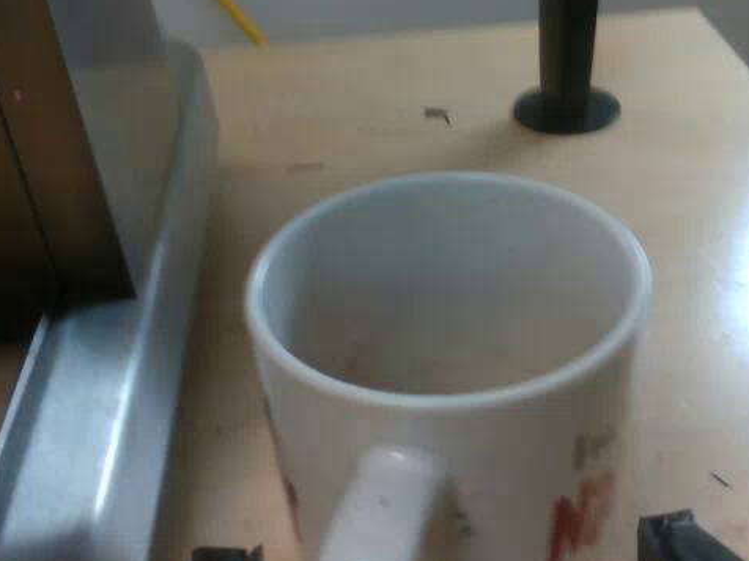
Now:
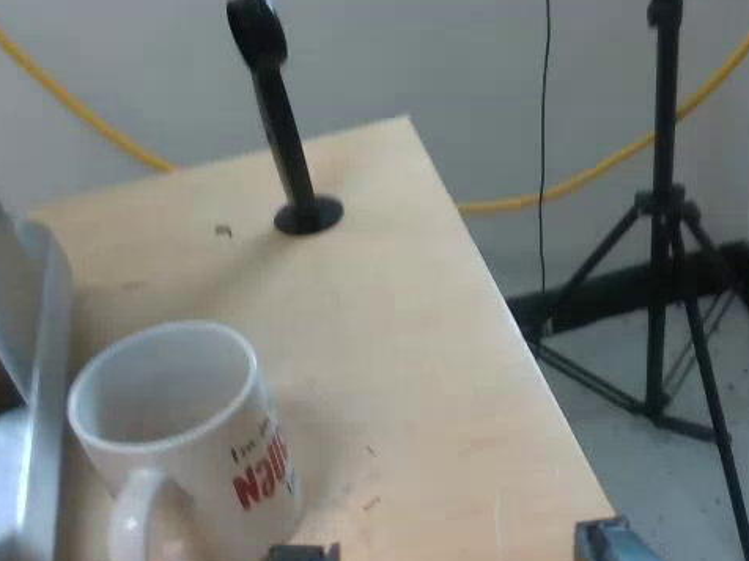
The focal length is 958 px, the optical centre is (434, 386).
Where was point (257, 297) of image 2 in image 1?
hidden
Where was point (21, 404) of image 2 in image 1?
[126, 296]
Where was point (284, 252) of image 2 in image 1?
[528, 151]
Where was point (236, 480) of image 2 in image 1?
[560, 503]
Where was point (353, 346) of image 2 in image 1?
[661, 301]
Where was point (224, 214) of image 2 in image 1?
[439, 95]
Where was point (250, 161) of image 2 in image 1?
[476, 37]
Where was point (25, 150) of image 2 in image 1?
hidden
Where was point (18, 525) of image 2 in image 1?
[95, 512]
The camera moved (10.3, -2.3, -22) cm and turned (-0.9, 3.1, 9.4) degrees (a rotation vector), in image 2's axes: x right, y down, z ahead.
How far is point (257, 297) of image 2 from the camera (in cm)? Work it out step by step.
In image 1: hidden, so can't triangulate
Estimated depth ~ 61.0 cm
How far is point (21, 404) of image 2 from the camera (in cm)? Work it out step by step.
In image 1: (126, 296)
Lens distortion: small
Without the rotation = (126, 296) rotated by (0.9, -3.1, -9.4) degrees = (55, 336)
Disparity in y = 336 - 404 = -68 px
Pixels from centre = 336 - 386 = -50 px
Depth = (focal length * move down - pixels from centre * move ahead) / disparity = (958 * (-2.3) - (-50) * (-22)) / (-68) = (-2203.4 - 1100) / (-68) = -3303.4 / (-68) = 48.6 cm
